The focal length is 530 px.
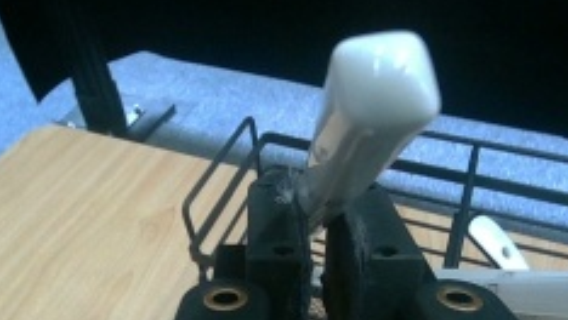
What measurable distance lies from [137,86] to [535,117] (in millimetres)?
1158

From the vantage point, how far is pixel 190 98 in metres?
1.640

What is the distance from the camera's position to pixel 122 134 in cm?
152.2

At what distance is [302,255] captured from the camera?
0.080 m

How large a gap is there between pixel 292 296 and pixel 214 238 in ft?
1.016

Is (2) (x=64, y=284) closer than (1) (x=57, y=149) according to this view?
Yes

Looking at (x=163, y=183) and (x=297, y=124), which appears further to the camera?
(x=297, y=124)

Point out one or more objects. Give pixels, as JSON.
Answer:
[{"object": "white spoon handle", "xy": [362, 120]}]

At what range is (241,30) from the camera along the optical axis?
4.366 ft

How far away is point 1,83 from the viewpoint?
1762 millimetres

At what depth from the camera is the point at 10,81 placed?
1768 mm

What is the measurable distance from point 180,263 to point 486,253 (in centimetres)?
21.3

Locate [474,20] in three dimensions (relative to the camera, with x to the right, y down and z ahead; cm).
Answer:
(37.1, -27.1, 106.6)

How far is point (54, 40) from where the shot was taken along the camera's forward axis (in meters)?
1.314

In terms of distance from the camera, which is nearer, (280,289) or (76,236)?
(280,289)

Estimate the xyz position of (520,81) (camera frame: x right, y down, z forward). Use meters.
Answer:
(0.477, -0.158, 1.098)

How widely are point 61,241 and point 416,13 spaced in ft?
3.008

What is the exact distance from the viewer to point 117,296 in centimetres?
34.6
